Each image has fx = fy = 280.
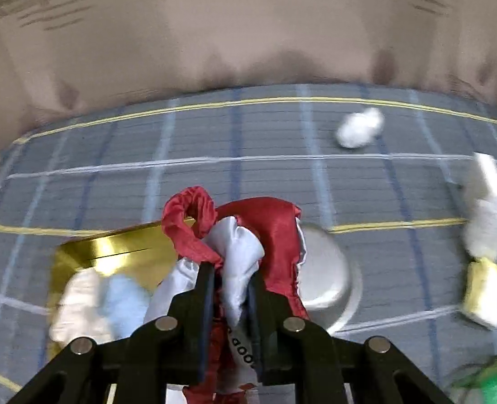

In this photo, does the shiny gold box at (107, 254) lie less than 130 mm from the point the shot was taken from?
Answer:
no
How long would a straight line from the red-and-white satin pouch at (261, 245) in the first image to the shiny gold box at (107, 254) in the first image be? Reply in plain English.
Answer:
Measured point to point, the red-and-white satin pouch at (261, 245) in the first image and the shiny gold box at (107, 254) in the first image are 223 mm apart.
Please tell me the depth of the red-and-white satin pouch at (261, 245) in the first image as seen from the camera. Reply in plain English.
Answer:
The camera is separated from the red-and-white satin pouch at (261, 245) in the first image by 122 mm.
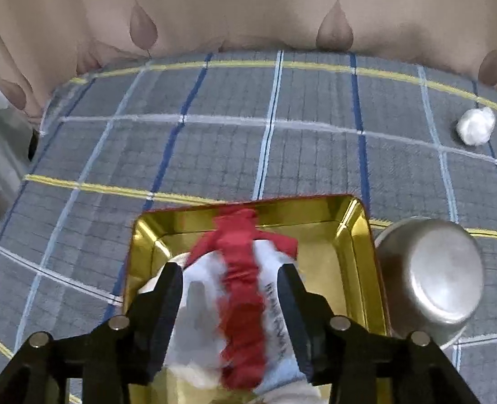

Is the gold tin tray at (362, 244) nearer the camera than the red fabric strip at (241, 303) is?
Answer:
no
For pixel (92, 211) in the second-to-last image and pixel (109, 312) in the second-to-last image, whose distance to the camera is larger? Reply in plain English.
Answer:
Given pixel (92, 211) in the second-to-last image and pixel (109, 312) in the second-to-last image, the farther one from the lens is pixel (92, 211) in the second-to-last image.
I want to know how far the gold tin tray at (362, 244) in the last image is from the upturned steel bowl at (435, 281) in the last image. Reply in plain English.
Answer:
As the crow flies, the gold tin tray at (362, 244) in the last image to the upturned steel bowl at (435, 281) in the last image is 66 mm.
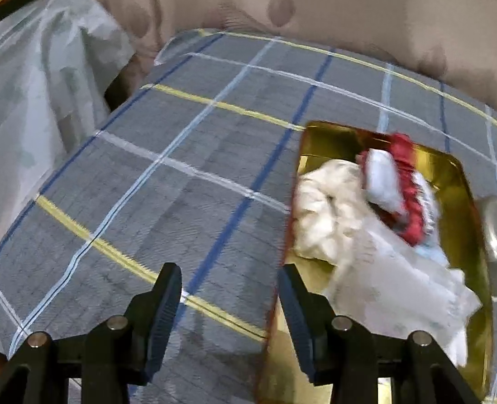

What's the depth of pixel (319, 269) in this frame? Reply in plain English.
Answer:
The camera is separated from pixel (319, 269) by 212 mm.
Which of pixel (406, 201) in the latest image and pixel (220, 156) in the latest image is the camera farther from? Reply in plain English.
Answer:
Of the pair pixel (406, 201) in the latest image and pixel (220, 156) in the latest image, the one farther out is pixel (220, 156) in the latest image.
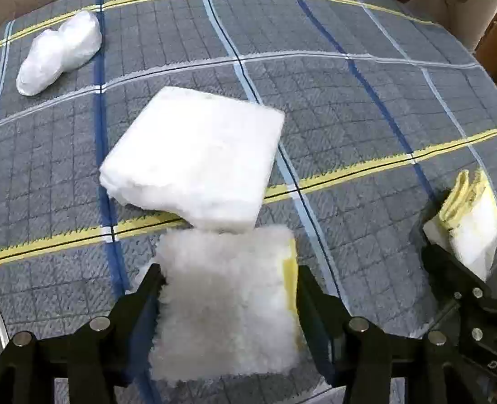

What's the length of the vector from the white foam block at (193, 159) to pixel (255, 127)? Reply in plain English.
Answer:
The straight-line distance between the white foam block at (193, 159) and pixel (255, 127) is 36 mm.
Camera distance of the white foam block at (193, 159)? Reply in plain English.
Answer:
The distance from the camera to the white foam block at (193, 159) is 121 mm.
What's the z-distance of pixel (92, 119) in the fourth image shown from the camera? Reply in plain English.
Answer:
Pixel (92, 119) in the fourth image shown sits 153 mm from the camera.
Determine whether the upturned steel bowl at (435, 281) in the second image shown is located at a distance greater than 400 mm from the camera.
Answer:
no
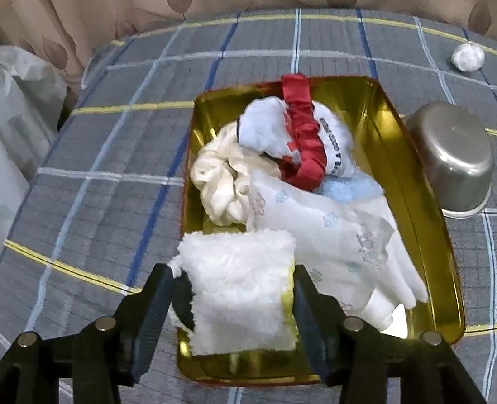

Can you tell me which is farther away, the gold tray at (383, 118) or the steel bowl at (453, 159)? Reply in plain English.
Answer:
Between the gold tray at (383, 118) and the steel bowl at (453, 159), the greater distance from the camera belongs to the gold tray.
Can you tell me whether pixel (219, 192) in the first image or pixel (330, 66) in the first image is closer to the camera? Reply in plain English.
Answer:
Out of pixel (219, 192) in the first image and pixel (330, 66) in the first image, closest to the camera is pixel (219, 192) in the first image.
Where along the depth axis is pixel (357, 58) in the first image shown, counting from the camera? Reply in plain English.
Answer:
Relative to the camera, pixel (357, 58) in the first image shown sits at a depth of 382 mm.
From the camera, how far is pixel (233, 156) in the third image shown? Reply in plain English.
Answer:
Pixel (233, 156) in the third image shown appears at a camera distance of 279 mm.
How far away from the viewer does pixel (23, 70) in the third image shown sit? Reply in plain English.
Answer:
From where the picture was taken, pixel (23, 70) in the third image shown is about 434 mm away.
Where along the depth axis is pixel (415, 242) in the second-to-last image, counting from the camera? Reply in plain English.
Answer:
Pixel (415, 242) in the second-to-last image has a depth from the camera of 153 mm.
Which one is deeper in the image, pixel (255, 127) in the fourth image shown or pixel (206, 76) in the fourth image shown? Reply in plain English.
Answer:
Ranking pixel (206, 76) in the fourth image shown and pixel (255, 127) in the fourth image shown by depth, the farther comes out as pixel (206, 76) in the fourth image shown.
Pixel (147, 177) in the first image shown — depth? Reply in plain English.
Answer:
Pixel (147, 177) in the first image shown is at a depth of 343 mm.
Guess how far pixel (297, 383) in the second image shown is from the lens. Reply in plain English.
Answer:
The estimated depth of pixel (297, 383) in the second image shown from the camera is 144 mm.
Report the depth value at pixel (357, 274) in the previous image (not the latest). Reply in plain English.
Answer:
As far as I can tell, pixel (357, 274) in the previous image (not the latest) is 141 mm from the camera.
